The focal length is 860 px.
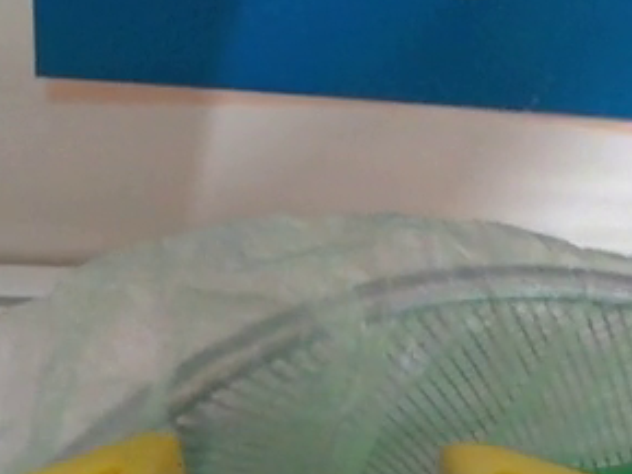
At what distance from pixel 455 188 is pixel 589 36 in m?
0.120

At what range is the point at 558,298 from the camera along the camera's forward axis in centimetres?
18.0

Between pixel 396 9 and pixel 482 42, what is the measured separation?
0.161ft

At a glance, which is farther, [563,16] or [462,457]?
[563,16]

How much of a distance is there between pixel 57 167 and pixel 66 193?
0.072 ft

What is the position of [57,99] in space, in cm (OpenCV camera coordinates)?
(-12.4, -6.6, 40.6)

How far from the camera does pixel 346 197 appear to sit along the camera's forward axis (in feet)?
1.604

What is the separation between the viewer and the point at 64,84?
398 millimetres

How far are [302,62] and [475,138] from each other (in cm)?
11.3

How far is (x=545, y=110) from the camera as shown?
0.451 meters

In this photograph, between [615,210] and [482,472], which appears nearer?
[482,472]

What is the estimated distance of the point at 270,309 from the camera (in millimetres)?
158

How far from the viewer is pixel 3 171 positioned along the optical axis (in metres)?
0.441

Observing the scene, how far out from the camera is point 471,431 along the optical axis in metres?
0.206

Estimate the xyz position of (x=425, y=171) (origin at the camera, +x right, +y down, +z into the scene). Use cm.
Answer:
(6.1, -3.7, 47.9)

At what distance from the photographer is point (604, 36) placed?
1.353 ft

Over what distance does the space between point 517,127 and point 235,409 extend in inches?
13.33

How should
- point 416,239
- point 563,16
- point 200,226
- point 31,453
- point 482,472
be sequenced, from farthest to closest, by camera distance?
1. point 200,226
2. point 563,16
3. point 416,239
4. point 31,453
5. point 482,472

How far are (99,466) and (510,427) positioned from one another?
0.140 metres

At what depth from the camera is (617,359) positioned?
7.53 inches

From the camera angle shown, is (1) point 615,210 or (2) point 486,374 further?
(1) point 615,210

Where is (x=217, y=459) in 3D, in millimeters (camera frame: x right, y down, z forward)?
(-18, 40, 159)

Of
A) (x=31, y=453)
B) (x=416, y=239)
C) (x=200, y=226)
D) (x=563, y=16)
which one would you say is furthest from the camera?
(x=200, y=226)
